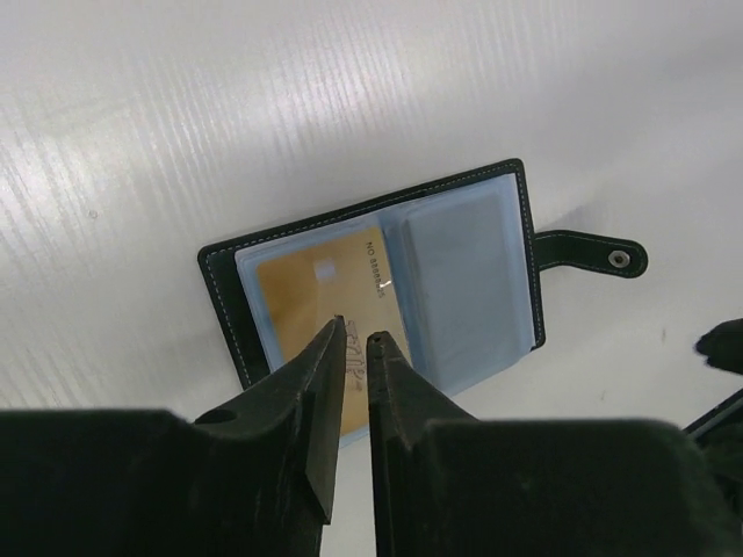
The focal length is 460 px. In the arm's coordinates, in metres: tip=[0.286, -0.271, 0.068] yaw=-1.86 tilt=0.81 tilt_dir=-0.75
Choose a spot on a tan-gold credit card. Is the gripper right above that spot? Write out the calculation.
Tan-gold credit card: pixel (318, 283)
Going straight down, the gripper lands at: (316, 315)
Error right in the image ≈ 0.000 m
Error up in the image ≈ 0.013 m
Image right, in the arm's axes = (cos(yaw), sin(yaw)) = (cos(-1.86), sin(-1.86)) = (-0.285, -0.958)
Image up, in the arm's axes = (-sin(yaw), cos(yaw)) = (0.958, -0.285)
Move = error right * image right + error up * image up = 0.000 * (-0.285, -0.958) + 0.013 * (0.958, -0.285) = (0.012, -0.004) m
New position = tip + move = (0.286, -0.271) + (0.012, -0.004) = (0.298, -0.275) m
Distance to move = sqrt(0.012^2 + (-0.004)^2) = 0.013 m
Lined up (within 0.02 m)? 0.013 < 0.02, so yes
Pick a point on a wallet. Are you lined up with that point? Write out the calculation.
Wallet: pixel (434, 263)
Going straight down, the gripper lands at: (316, 315)
Error right in the image ≈ 0.055 m
Error up in the image ≈ 0.017 m
Image right, in the arm's axes = (cos(yaw), sin(yaw)) = (cos(-1.86), sin(-1.86)) = (-0.285, -0.958)
Image up, in the arm's axes = (-sin(yaw), cos(yaw)) = (0.958, -0.285)
Move = error right * image right + error up * image up = 0.055 * (-0.285, -0.958) + 0.017 * (0.958, -0.285) = (0.001, -0.058) m
New position = tip + move = (0.286, -0.271) + (0.001, -0.058) = (0.287, -0.329) m
Distance to move = sqrt(0.001^2 + (-0.058)^2) = 0.058 m
Lined up (within 0.02 m)? 0.058 >= 0.02, so no
